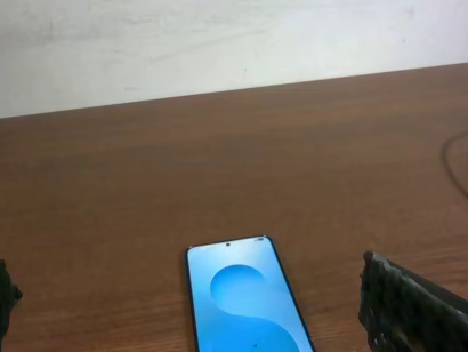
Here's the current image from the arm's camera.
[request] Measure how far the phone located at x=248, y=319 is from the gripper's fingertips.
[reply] 190 millimetres
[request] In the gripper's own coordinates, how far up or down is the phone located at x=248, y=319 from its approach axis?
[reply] down 150 millimetres
